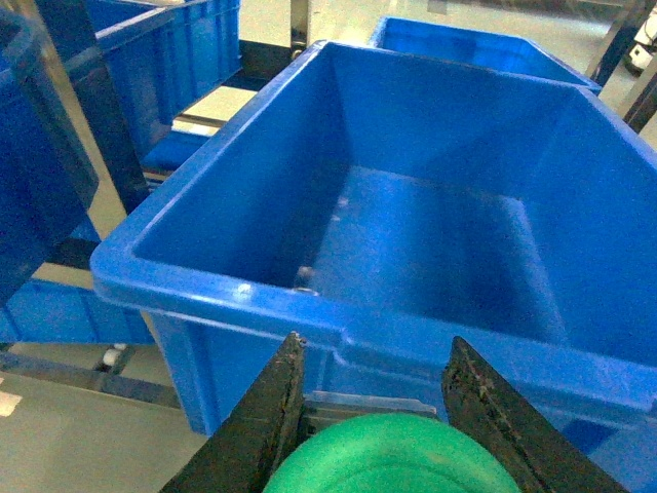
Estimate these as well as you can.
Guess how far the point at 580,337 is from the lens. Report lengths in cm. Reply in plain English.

In this image, the depth of the point at 580,337 is roughly 39.4 cm.

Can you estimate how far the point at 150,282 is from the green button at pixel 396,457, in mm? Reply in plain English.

A straight line from the green button at pixel 396,457 to the point at 150,282 would be 139 mm long.

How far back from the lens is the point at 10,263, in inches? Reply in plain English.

The point at 10,263 is at a depth of 14.2 in.

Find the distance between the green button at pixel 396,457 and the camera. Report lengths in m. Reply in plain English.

The green button at pixel 396,457 lies at roughly 0.063 m from the camera.

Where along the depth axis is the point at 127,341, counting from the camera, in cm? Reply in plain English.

Looking through the camera, the point at 127,341 is about 79.2 cm away.

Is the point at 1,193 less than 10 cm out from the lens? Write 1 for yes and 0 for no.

0

